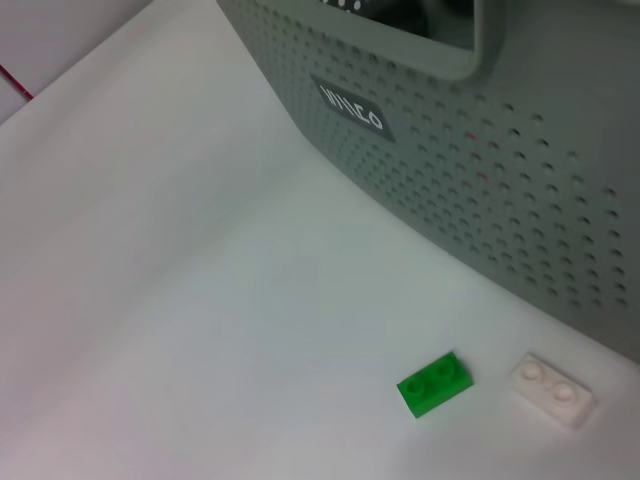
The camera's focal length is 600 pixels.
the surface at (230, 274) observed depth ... 38.6 centimeters
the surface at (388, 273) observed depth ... 33.4 centimeters
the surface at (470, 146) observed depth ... 20.7 centimeters
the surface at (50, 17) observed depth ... 64.9 centimeters
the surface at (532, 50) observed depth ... 14.6 centimeters
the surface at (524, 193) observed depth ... 20.4 centimeters
